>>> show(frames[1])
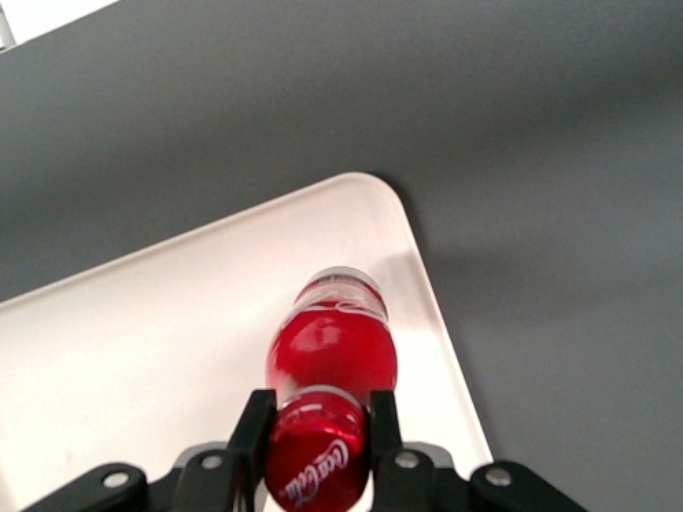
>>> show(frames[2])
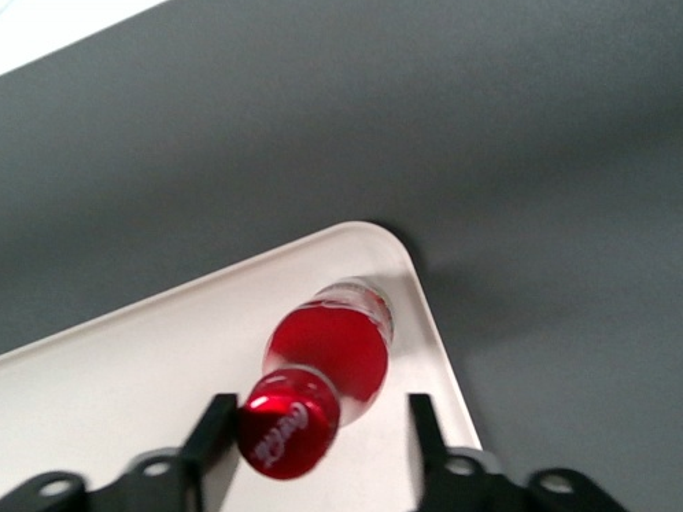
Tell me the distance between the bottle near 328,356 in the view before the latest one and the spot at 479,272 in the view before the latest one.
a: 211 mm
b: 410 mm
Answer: a
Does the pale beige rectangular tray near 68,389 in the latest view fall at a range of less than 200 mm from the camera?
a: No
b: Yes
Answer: a
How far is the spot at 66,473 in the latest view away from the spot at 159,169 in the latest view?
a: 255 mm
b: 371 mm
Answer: a
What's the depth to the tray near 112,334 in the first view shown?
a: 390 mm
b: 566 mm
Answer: a
